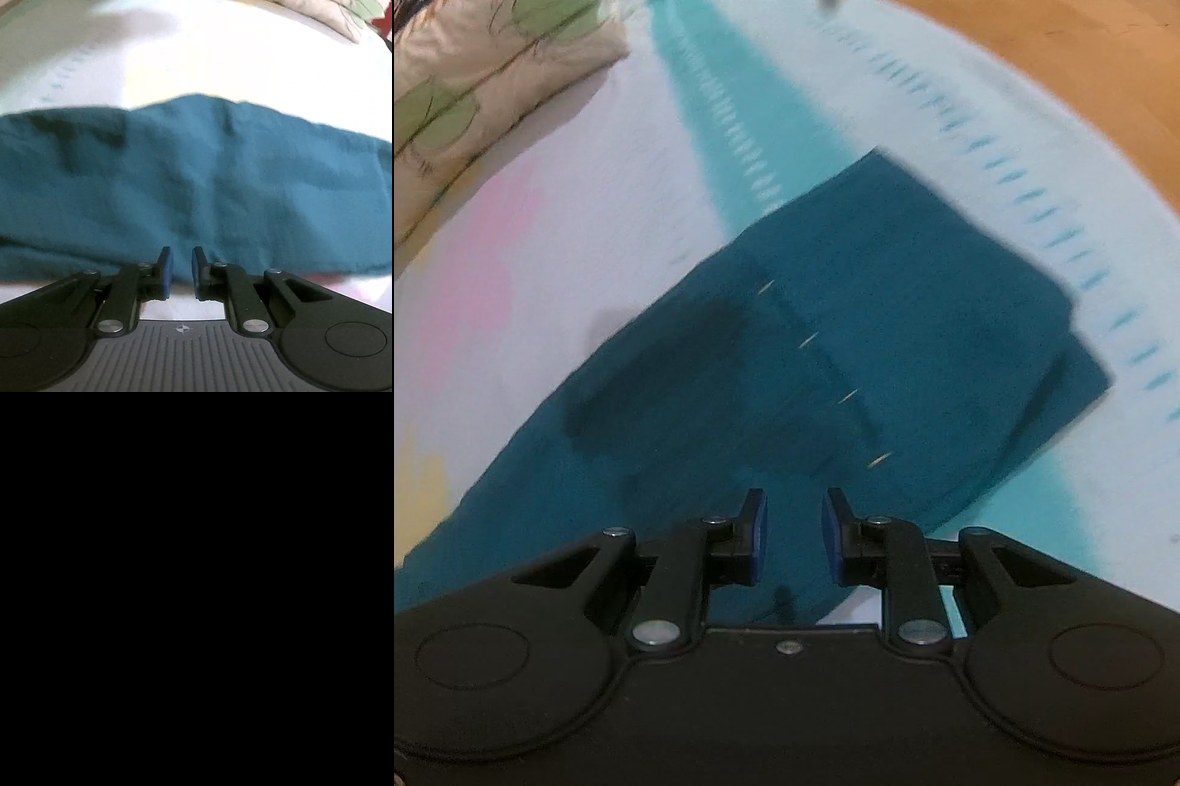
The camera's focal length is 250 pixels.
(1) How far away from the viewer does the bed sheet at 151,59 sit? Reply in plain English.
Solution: I'd say 33.4 centimeters.
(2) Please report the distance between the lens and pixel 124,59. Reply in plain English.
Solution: The camera is 32.6 centimeters from pixel 124,59.
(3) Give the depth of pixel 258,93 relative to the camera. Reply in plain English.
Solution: About 34.0 centimeters from the camera.
